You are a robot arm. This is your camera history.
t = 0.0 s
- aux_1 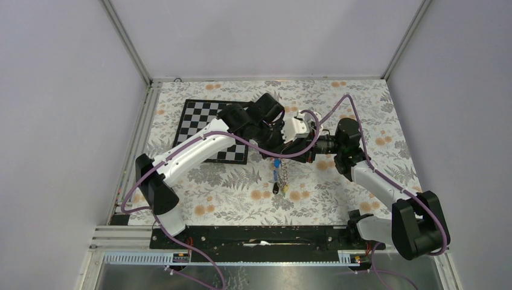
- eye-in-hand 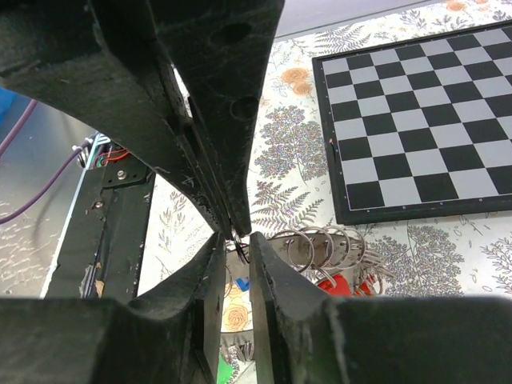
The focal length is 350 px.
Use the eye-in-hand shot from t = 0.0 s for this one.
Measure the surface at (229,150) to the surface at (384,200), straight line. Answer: 30.3 centimeters.
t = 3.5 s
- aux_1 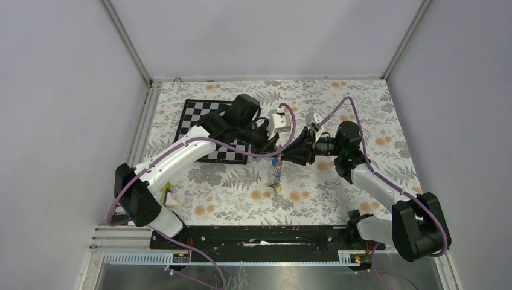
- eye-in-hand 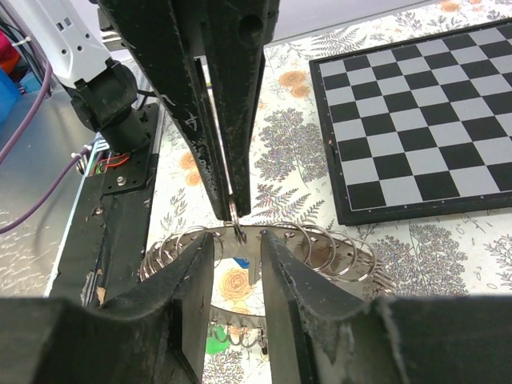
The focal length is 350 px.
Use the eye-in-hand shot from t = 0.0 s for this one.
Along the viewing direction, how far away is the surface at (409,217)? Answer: 36.7 centimeters.
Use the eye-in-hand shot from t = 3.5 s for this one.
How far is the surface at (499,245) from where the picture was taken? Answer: 33.7 centimeters.
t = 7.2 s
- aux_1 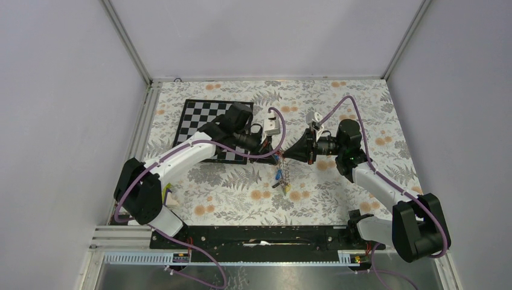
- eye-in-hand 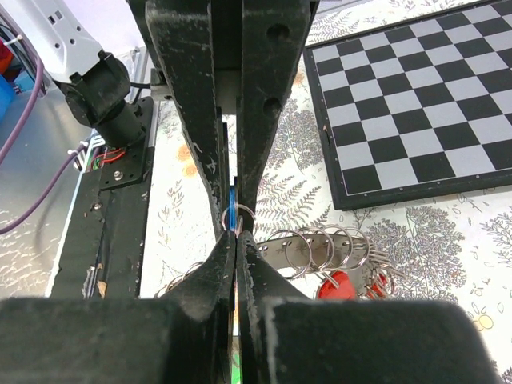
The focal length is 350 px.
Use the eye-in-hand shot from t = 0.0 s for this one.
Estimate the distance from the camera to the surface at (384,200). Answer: 37.4 centimeters.
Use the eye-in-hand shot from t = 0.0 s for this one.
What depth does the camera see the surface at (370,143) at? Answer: 42.6 centimeters.
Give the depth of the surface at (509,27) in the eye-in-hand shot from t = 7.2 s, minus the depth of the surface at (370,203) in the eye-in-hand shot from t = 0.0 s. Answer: 9.1 centimeters.
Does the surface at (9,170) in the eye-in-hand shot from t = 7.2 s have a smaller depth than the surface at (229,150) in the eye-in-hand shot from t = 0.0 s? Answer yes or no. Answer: No.
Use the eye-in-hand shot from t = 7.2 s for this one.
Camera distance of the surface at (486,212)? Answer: 34.6 centimeters.
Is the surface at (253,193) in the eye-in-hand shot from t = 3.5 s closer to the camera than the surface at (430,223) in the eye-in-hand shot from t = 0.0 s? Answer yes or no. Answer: No.
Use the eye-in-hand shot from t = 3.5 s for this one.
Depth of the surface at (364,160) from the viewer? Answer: 41.2 centimeters.
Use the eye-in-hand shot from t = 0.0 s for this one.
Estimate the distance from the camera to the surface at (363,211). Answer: 37.1 centimeters.
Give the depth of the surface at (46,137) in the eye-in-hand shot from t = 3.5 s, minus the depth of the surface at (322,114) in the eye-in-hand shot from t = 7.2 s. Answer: 18.3 centimeters.
